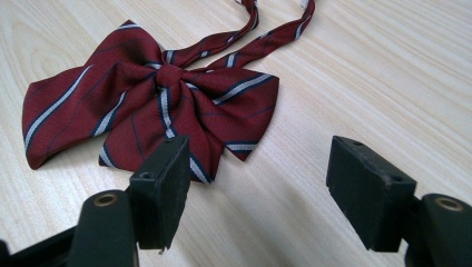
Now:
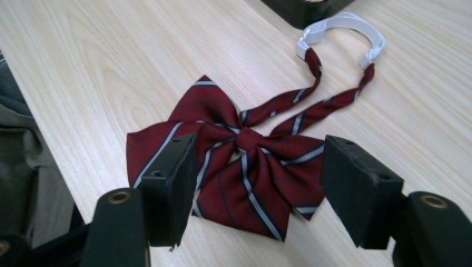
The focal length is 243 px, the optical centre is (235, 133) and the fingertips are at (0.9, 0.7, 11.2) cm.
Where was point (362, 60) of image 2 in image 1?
[303, 0]
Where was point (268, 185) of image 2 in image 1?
[193, 120]
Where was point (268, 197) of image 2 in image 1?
[193, 134]
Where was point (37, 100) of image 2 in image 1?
out of view
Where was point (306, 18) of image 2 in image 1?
out of view
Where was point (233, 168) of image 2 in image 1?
[150, 105]
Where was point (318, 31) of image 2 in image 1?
out of view
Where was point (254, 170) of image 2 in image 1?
[177, 107]
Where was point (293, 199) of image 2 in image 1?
[224, 136]
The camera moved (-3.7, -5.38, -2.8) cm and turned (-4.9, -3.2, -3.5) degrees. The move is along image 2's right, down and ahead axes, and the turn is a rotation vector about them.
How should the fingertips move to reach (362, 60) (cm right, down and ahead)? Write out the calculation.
Match in image 1: (303, 0)
Lens distortion: small
With the camera's turn undone = (303, 0) rotated by (4.9, 3.2, 3.5) degrees = (331, -26)
Shift in y = -26 - 60 = -86 px
Pixels from centre = -26 - 133 = -159 px
Depth = (focal length * move down - pixels from centre * move ahead) / shift = (243 * (-5.38) - (-159) * (-2.8)) / (-86) = (-1307.34 - 445.2) / (-86) = -1752.54 / (-86) = 20.4 cm
Right of the camera = (x - centre x) * depth / focal length = (362 - 235) * 20.4 / 243 = 10.7 cm
Down from the camera = (y - centre y) * depth / focal length = (60 - 133) * 20.4 / 243 = -6.1 cm
From the fingertips = (right, down, depth) - fingertips = (10.7, -6.1, 20.4) - (0.9, 0.7, 11.2) = (9.8, -6.8, 9.2) cm
Is that point where the fingertips would close? no
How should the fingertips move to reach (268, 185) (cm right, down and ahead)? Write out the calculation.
Match in image 1: (193, 120)
Lens distortion: small
With the camera's turn undone = (193, 120) rotated by (4.9, 3.2, 3.5) degrees = (208, 97)
Shift in y = 97 - 185 = -88 px
Pixels from centre = 97 - 133 = -36 px
Depth = (focal length * move down - pixels from centre * move ahead) / shift = (243 * (-5.38) - (-36) * (-2.8)) / (-88) = (-1307.34 - 100.8) / (-88) = -1408.14 / (-88) = 16.0 cm
Right of the camera = (x - centre x) * depth / focal length = (268 - 235) * 16.0 / 243 = 2.2 cm
Down from the camera = (y - centre y) * depth / focal length = (185 - 133) * 16.0 / 243 = 3.4 cm
From the fingertips = (right, down, depth) - fingertips = (2.2, 3.4, 16.0) - (0.9, 0.7, 11.2) = (1.3, 2.7, 4.8) cm
Is that point where the fingertips would close? no
